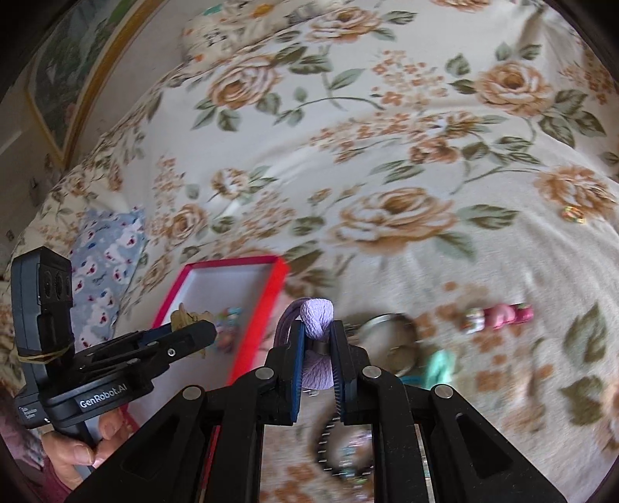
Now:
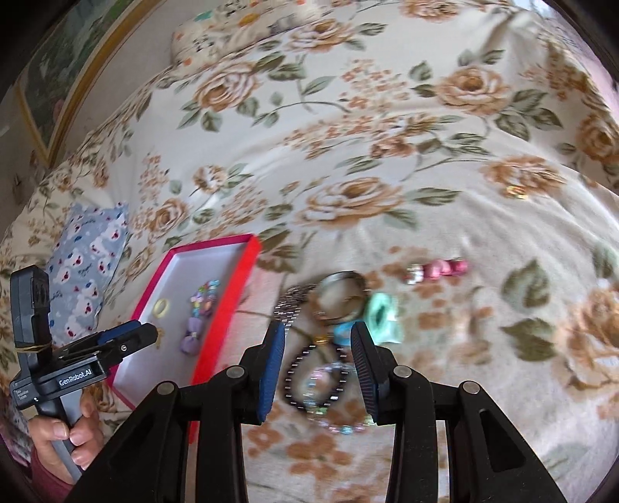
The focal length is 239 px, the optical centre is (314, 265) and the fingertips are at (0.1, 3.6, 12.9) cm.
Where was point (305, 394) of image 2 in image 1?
[342, 463]
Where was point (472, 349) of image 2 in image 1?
[529, 414]
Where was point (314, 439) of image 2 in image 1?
out of view
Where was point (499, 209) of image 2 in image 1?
[561, 237]
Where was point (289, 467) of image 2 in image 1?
out of view
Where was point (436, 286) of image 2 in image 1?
[496, 337]
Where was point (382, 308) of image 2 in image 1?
[441, 369]
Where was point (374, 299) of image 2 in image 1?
[433, 358]
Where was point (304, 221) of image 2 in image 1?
[339, 240]
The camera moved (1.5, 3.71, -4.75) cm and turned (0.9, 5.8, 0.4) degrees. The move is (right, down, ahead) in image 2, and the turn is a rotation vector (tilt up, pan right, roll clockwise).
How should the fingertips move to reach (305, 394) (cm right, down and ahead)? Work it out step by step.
Same point in image 1: (342, 463)
Lens distortion: too large to triangulate
Estimated depth ~ 17.6 cm
Right of the camera ~ -0.7 cm
Down from the camera ~ 10.7 cm
From the fingertips = (right, down, depth) - fingertips = (-0.7, 10.7, 17.6) - (0.1, 3.6, 12.9) = (-0.8, 7.1, 4.7) cm
Between the fingers? no
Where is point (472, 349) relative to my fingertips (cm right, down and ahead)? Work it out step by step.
Same point in image 1: (529, 414)
Lens distortion: too large to triangulate
Estimated depth ~ 14.4 cm
Right of the camera ~ 12.1 cm
Down from the camera ~ 6.4 cm
From the fingertips = (right, down, depth) - fingertips = (12.1, 6.4, 14.4) - (0.1, 3.6, 12.9) = (12.0, 2.8, 1.5) cm
Between the fingers? no
